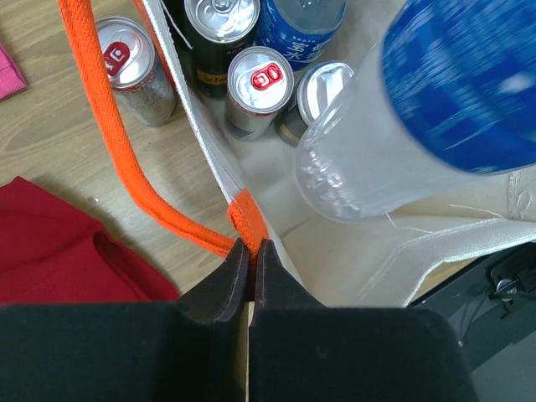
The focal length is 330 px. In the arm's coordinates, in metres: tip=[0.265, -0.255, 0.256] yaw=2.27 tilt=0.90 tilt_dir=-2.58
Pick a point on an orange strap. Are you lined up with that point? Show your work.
Orange strap: pixel (77, 14)
Going straight down, the gripper lands at: (231, 223)
Gap right in the image ≈ -0.076 m
Gap up in the image ≈ 0.099 m
Image right, in the arm's axes = (cos(yaw), sin(yaw)) = (cos(2.27), sin(2.27)) = (-0.644, 0.765)
Image up, in the arm's axes = (-sin(yaw), cos(yaw)) = (-0.765, -0.644)
Move = gap right × image right + gap up × image up = -0.076 × (-0.644, 0.765) + 0.099 × (-0.765, -0.644) = (-0.027, -0.122) m
New position = tip + move = (0.265, -0.255) + (-0.027, -0.122) = (0.238, -0.377) m
Distance to move = √((-0.027)² + (-0.122)²) = 0.125 m
Lined up (within 0.02 m)? 0.125 ≥ 0.02, so no
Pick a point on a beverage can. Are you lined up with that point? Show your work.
Beverage can: pixel (261, 77)
Going straight down, the gripper lands at: (231, 223)
Gap right in the image ≈ 0.018 m
Gap up in the image ≈ 0.117 m
Image right, in the arm's axes = (cos(yaw), sin(yaw)) = (cos(2.27), sin(2.27)) = (-0.644, 0.765)
Image up, in the arm's axes = (-sin(yaw), cos(yaw)) = (-0.765, -0.644)
Move = gap right × image right + gap up × image up = 0.018 × (-0.644, 0.765) + 0.117 × (-0.765, -0.644) = (-0.101, -0.062) m
New position = tip + move = (0.265, -0.255) + (-0.101, -0.062) = (0.164, -0.317) m
Distance to move = √((-0.101)² + (-0.062)²) = 0.119 m
Lined up (within 0.02 m)? 0.119 ≥ 0.02, so no
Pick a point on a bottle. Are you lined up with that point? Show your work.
Bottle: pixel (298, 28)
Going straight down, the gripper lands at: (231, 223)
Gap right in the image ≈ 0.040 m
Gap up in the image ≈ 0.142 m
Image right, in the arm's axes = (cos(yaw), sin(yaw)) = (cos(2.27), sin(2.27)) = (-0.644, 0.765)
Image up, in the arm's axes = (-sin(yaw), cos(yaw)) = (-0.765, -0.644)
Move = gap right × image right + gap up × image up = 0.040 × (-0.644, 0.765) + 0.142 × (-0.765, -0.644) = (-0.134, -0.061) m
New position = tip + move = (0.265, -0.255) + (-0.134, -0.061) = (0.131, -0.316) m
Distance to move = √((-0.134)² + (-0.061)²) = 0.147 m
Lined up (within 0.02 m)? 0.147 ≥ 0.02, so no
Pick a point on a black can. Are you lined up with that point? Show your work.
Black can: pixel (220, 25)
Going straight down, the gripper lands at: (231, 223)
Gap right in the image ≈ -0.014 m
Gap up in the image ≈ 0.148 m
Image right, in the arm's axes = (cos(yaw), sin(yaw)) = (cos(2.27), sin(2.27)) = (-0.644, 0.765)
Image up, in the arm's axes = (-sin(yaw), cos(yaw)) = (-0.765, -0.644)
Move = gap right × image right + gap up × image up = -0.014 × (-0.644, 0.765) + 0.148 × (-0.765, -0.644) = (-0.104, -0.106) m
New position = tip + move = (0.265, -0.255) + (-0.104, -0.106) = (0.161, -0.361) m
Distance to move = √((-0.104)² + (-0.106)²) = 0.148 m
Lined up (within 0.02 m)? 0.148 ≥ 0.02, so no
